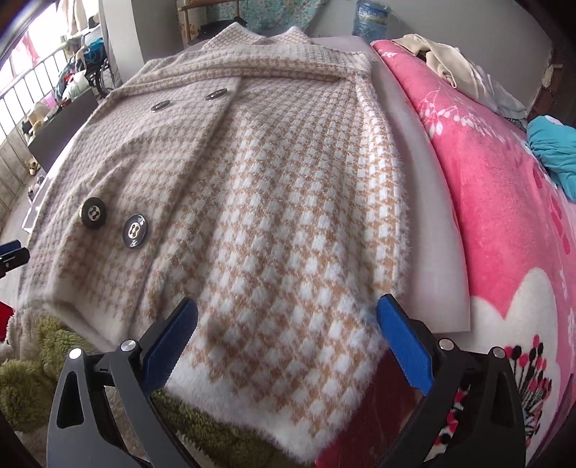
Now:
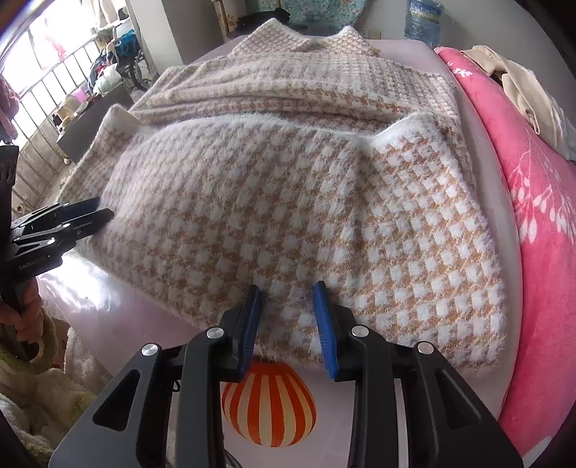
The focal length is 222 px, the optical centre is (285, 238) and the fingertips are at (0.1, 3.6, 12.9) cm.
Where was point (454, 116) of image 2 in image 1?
[365, 70]
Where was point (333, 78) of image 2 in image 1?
[278, 54]
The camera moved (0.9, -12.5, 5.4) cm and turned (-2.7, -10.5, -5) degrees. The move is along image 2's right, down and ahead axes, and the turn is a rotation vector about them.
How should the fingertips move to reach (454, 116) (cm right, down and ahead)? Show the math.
In image 1: (365, 70)
Lens distortion: too large to triangulate
Estimated depth ≈ 15.4 cm
Right of the camera ≈ 17.8 cm
Down from the camera ≈ -12.8 cm
Offset = (right, down, depth) − fingertips = (17.8, -12.8, 15.4) − (0.1, 3.6, 12.9) = (17.7, -16.4, 2.5) cm
Is that point where the fingertips would close? no
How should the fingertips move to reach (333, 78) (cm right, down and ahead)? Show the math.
In image 1: (278, 54)
Lens distortion: too large to triangulate
Estimated depth ≈ 18.5 cm
Right of the camera ≈ 5.0 cm
Down from the camera ≈ -17.0 cm
Offset = (right, down, depth) − fingertips = (5.0, -17.0, 18.5) − (0.1, 3.6, 12.9) = (4.9, -20.6, 5.6) cm
Is that point where the fingertips would close? no
